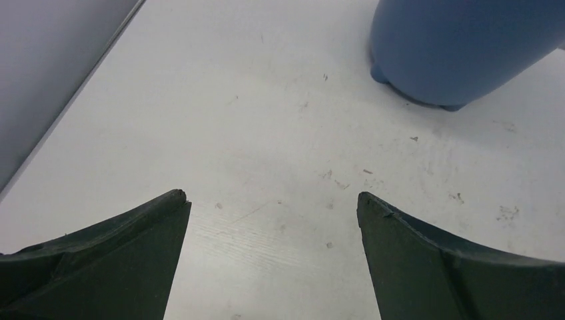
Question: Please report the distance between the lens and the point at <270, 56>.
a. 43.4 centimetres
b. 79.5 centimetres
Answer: a

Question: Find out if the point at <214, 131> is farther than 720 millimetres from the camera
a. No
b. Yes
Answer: a

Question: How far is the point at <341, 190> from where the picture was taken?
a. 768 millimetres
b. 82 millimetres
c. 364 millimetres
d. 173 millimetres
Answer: c

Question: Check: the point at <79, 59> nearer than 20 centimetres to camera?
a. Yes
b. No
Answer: b

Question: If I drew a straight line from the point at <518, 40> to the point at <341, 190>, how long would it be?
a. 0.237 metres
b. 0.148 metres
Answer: a

